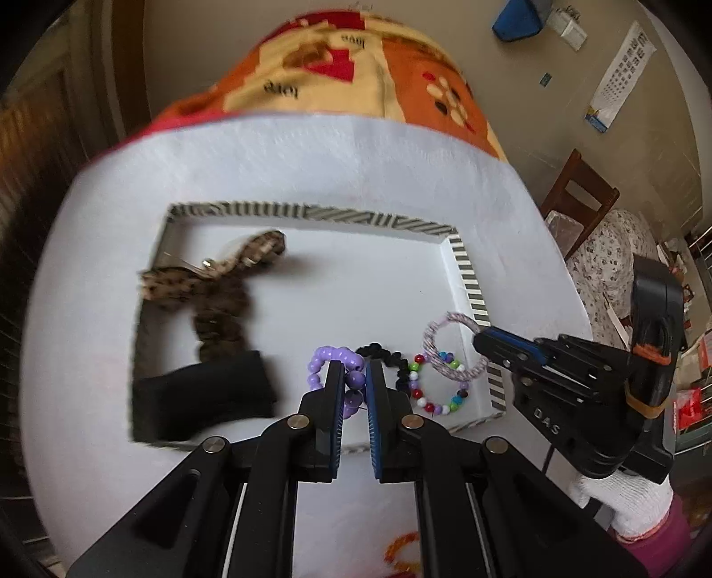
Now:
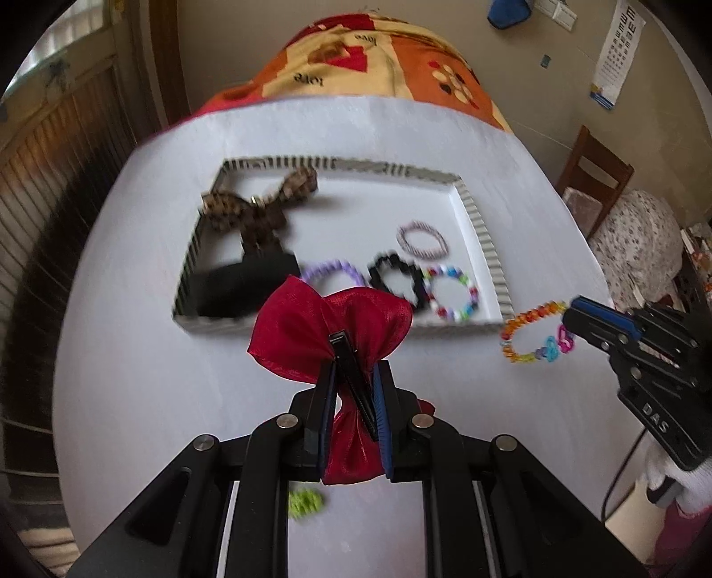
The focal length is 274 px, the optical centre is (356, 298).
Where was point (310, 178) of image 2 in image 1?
[277, 243]
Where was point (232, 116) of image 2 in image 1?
[185, 139]
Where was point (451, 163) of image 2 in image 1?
[444, 207]
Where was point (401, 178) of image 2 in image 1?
[387, 228]
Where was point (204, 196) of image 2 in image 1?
[143, 274]
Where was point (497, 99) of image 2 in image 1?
[492, 119]
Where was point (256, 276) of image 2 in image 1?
[216, 391]
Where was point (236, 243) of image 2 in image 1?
[189, 331]
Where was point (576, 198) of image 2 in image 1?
[559, 222]
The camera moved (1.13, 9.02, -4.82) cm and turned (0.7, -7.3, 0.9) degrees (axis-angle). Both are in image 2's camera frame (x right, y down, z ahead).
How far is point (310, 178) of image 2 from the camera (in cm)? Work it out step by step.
Same point in image 1: (277, 243)
Lens distortion: too large to triangulate
Depth by eye ~ 28.4 cm
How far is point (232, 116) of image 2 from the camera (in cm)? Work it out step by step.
Same point in image 1: (185, 139)
Lens distortion: too large to triangulate
Depth by eye ~ 32.3 cm
